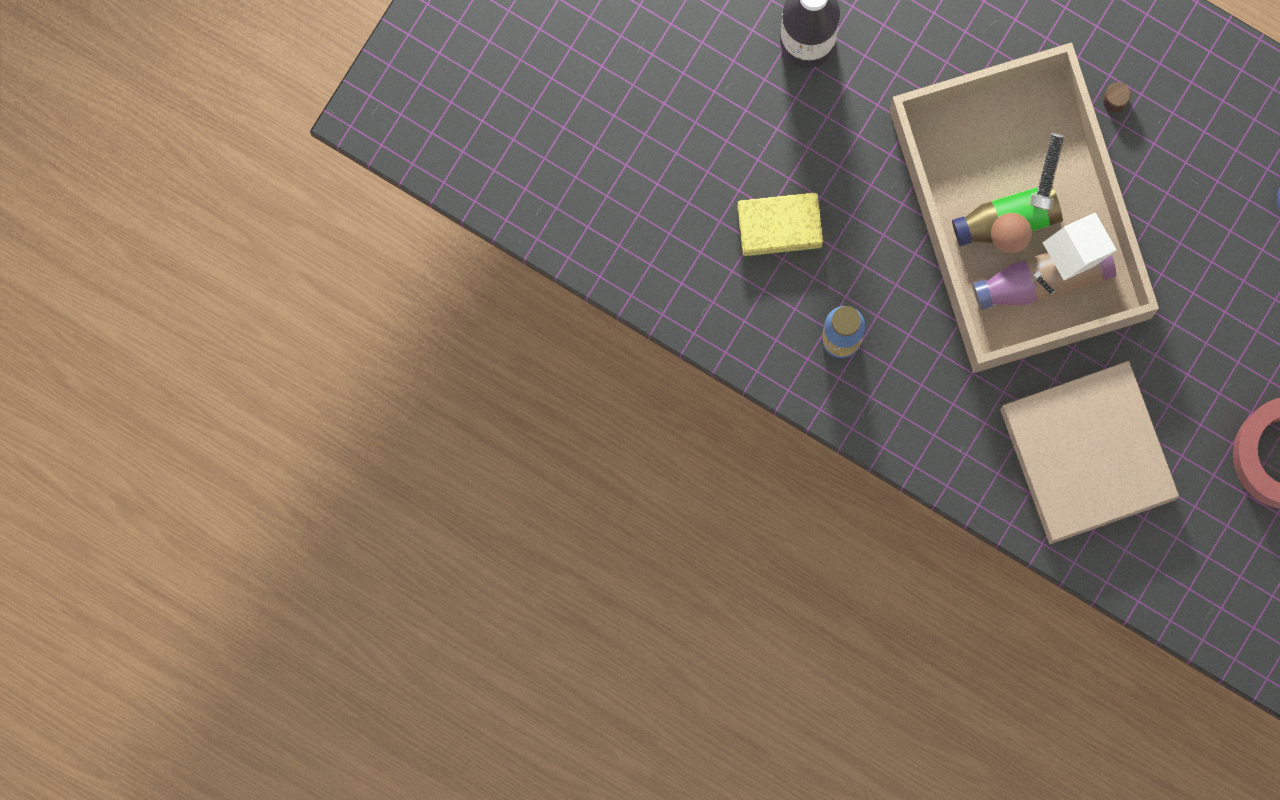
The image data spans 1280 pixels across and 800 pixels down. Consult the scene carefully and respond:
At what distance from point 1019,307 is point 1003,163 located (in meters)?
0.158

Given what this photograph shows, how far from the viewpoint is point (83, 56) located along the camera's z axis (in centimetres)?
521.2

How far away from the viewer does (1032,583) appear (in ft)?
16.784

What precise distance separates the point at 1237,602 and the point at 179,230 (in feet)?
4.752

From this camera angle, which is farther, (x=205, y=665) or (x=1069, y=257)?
(x=205, y=665)

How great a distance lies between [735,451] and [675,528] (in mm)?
119

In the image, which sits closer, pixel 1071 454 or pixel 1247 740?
pixel 1071 454

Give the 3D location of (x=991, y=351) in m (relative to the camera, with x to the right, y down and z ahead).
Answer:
(0.377, -0.052, 4.528)

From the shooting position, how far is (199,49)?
5.212m

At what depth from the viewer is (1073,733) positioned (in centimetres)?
509.2

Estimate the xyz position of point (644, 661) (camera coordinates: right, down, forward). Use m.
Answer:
(0.005, 0.316, 5.109)

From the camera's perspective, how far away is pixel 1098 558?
4502 millimetres

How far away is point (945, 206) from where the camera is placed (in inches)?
179.11

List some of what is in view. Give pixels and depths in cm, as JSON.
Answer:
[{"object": "cube", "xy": [1079, 246], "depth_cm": 443.5}]

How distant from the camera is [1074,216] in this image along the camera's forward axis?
14.916 ft

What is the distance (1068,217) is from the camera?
4546 mm

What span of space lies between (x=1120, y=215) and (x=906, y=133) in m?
0.243
